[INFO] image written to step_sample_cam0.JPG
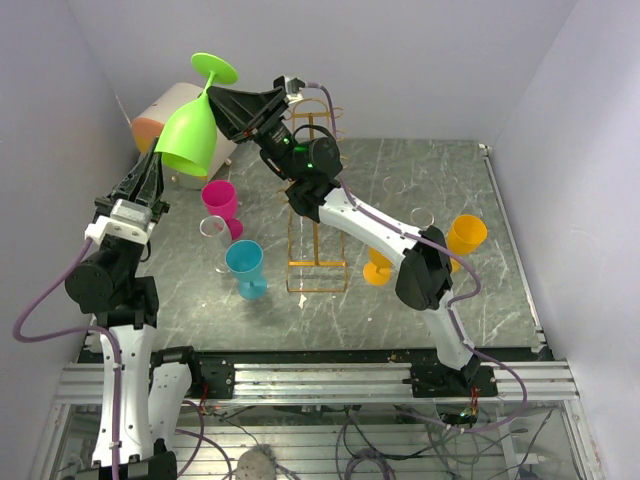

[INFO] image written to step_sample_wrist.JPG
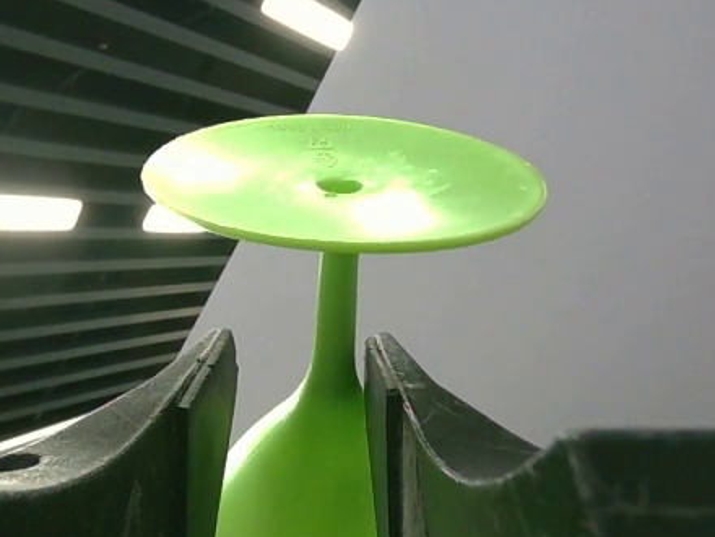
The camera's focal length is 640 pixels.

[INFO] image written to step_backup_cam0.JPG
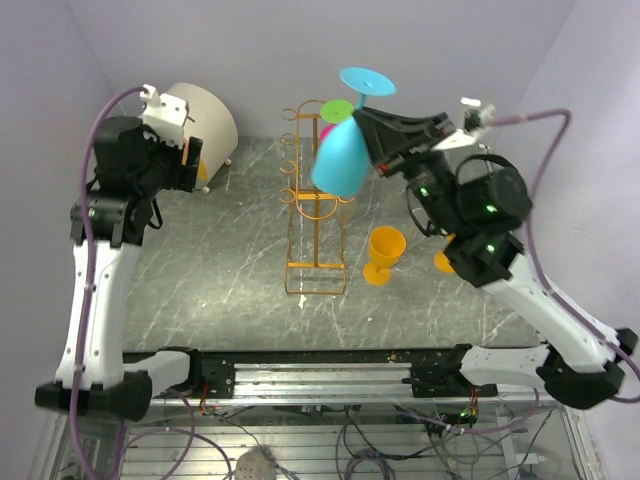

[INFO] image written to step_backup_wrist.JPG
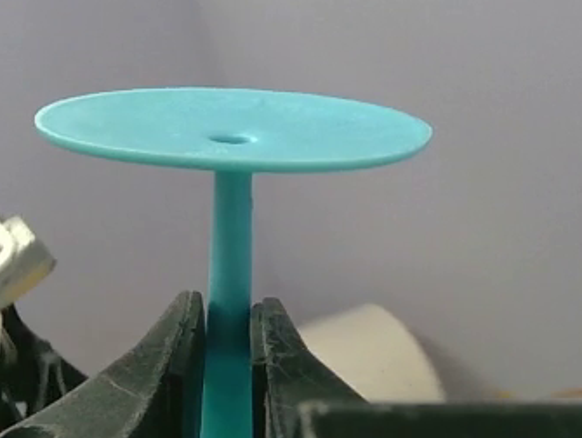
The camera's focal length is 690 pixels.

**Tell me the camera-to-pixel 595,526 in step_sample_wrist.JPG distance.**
0.033 m from the camera.

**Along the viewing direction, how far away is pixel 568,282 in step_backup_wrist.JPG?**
Close to 0.702 m.

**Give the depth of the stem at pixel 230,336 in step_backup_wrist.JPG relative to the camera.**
Depth: 0.138 m.

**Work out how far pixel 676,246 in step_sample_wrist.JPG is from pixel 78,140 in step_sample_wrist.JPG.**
The distance is about 1.962 m.

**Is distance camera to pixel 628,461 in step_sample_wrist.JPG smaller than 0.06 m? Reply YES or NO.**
YES

